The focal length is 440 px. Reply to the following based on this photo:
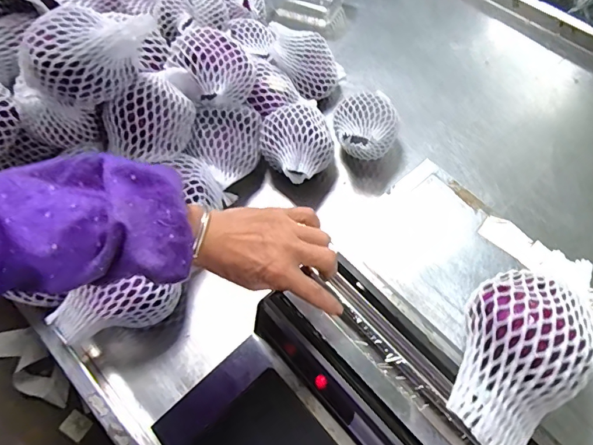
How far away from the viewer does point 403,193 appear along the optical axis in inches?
20.71

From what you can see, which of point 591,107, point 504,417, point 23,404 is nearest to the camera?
point 504,417

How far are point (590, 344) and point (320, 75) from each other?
66.7cm

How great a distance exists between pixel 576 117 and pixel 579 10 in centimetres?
140.6

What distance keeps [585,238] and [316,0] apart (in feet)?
2.58

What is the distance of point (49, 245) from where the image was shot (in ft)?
1.16

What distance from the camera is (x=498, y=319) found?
0.33 metres

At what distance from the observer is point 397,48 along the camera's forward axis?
3.000 ft

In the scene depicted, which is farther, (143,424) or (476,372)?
(143,424)

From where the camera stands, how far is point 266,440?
0.47 m

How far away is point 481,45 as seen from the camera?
92.1 centimetres

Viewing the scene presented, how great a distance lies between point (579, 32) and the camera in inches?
34.48

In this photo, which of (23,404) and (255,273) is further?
(23,404)

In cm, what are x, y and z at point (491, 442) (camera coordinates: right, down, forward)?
(14.8, 16.8, 30.9)

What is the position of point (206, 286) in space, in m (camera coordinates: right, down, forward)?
(-0.128, 0.096, 0.688)

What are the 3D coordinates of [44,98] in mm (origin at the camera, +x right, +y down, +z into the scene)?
(-328, -165, 663)

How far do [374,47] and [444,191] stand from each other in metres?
0.54

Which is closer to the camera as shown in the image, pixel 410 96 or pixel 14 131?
pixel 14 131

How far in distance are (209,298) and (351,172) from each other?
324 mm

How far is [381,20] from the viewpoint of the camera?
968 mm

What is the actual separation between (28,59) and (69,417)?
1193 millimetres

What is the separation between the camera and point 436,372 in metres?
0.41

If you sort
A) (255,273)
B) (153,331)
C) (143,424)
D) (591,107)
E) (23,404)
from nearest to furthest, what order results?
(255,273), (143,424), (153,331), (591,107), (23,404)
